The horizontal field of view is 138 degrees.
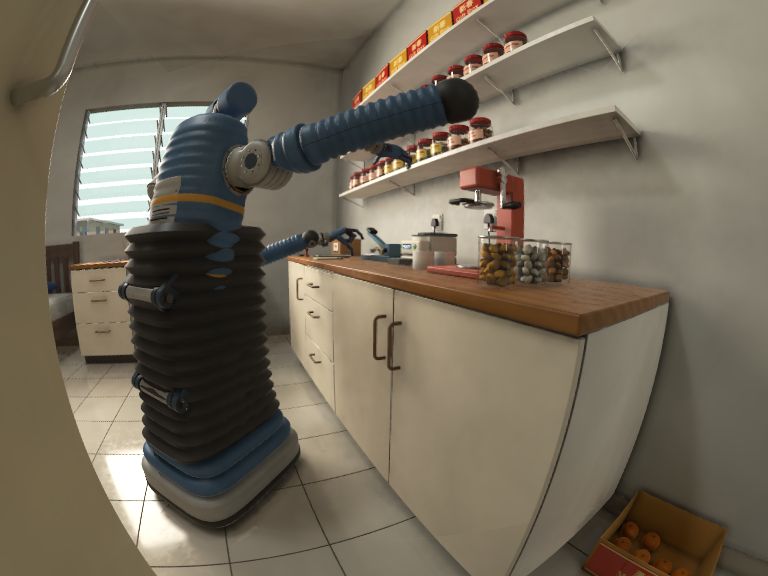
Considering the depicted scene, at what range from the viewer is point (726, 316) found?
463 mm

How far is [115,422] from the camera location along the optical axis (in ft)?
3.590

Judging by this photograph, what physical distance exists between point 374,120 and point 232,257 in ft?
1.739

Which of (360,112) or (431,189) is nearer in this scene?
(360,112)

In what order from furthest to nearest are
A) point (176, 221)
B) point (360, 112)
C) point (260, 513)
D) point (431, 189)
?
point (431, 189) > point (260, 513) > point (176, 221) > point (360, 112)

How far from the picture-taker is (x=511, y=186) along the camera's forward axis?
0.839 metres

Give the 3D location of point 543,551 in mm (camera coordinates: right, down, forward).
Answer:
(369, 610, 492)

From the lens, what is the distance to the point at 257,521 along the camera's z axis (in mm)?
760

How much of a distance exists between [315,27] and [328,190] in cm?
154.3

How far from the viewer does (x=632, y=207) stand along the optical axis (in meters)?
0.707

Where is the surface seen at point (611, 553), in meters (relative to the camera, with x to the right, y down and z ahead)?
(0.574, 0.670, 0.453)

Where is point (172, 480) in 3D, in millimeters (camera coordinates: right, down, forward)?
(-639, 581, 689)

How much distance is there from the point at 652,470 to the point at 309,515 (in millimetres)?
1087

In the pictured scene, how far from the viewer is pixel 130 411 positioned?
4.026ft

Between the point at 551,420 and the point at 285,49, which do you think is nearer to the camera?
the point at 551,420

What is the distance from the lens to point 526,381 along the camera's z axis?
1.463 ft

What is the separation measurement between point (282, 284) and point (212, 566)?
2472mm

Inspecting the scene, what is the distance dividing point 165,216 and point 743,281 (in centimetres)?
150.0

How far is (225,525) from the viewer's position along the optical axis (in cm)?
68.0

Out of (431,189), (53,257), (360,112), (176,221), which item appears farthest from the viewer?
(53,257)

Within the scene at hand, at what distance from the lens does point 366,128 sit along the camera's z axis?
0.660 m

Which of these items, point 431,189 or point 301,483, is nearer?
point 301,483

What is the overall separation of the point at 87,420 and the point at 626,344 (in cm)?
212.4
